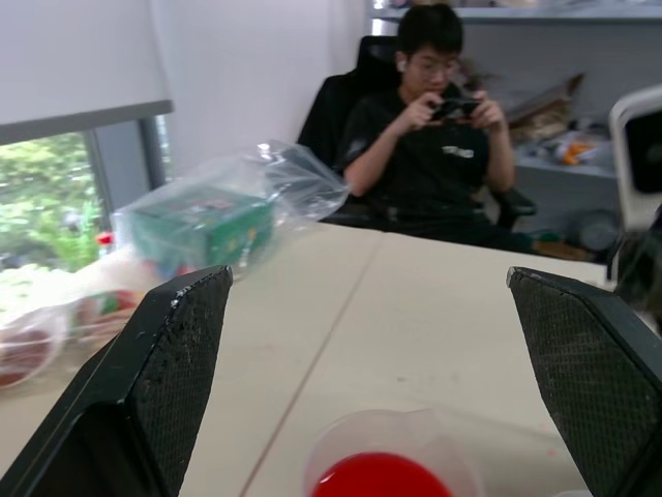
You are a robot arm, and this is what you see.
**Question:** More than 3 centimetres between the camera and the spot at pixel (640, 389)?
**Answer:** Yes.

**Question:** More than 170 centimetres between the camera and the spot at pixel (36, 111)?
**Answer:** No.

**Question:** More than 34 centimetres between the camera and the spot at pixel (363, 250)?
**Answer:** Yes.

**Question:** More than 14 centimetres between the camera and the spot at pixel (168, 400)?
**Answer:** No.

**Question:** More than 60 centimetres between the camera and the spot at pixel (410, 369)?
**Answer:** No.

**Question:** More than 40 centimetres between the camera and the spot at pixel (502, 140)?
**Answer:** Yes.

